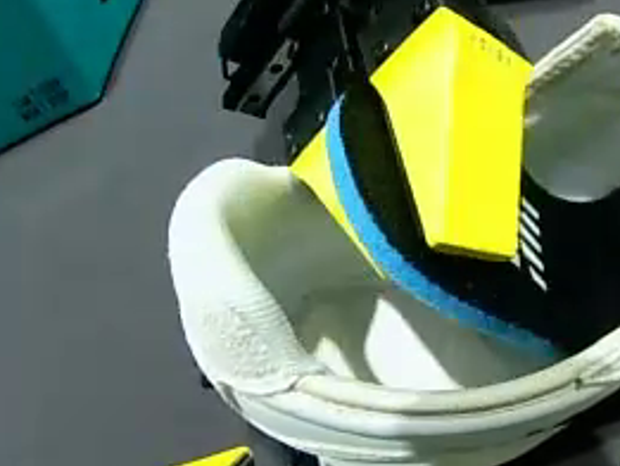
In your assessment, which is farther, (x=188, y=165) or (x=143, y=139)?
(x=143, y=139)

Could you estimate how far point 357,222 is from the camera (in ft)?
0.290

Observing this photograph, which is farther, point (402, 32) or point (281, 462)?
point (281, 462)

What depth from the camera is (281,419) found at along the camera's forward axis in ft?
0.374

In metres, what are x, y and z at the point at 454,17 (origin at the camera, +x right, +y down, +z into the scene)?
(0.022, -0.036, 0.076)

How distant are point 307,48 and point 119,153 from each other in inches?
8.53

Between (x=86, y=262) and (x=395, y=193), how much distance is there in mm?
240

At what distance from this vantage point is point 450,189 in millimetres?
75

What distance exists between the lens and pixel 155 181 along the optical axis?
0.290m

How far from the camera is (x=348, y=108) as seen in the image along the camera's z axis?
89 mm

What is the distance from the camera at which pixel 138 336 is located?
0.237m

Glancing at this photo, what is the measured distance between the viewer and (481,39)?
79 millimetres

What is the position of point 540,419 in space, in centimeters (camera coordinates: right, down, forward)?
(5.0, 4.2, 9.8)

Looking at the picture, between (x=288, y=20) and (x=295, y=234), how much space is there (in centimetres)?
6.3

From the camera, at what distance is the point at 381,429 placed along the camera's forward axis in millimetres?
104

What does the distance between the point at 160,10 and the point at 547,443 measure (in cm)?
44.4

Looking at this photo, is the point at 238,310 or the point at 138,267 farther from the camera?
the point at 138,267

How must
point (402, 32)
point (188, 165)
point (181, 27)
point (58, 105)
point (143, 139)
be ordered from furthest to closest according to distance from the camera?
point (181, 27), point (58, 105), point (143, 139), point (188, 165), point (402, 32)

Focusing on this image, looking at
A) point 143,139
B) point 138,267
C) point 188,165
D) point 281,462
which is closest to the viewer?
point 281,462

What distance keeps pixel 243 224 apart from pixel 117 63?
34.8cm

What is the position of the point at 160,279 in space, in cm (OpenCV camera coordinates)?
(-7.8, 2.2, 25.0)

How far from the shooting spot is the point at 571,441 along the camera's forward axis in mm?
156
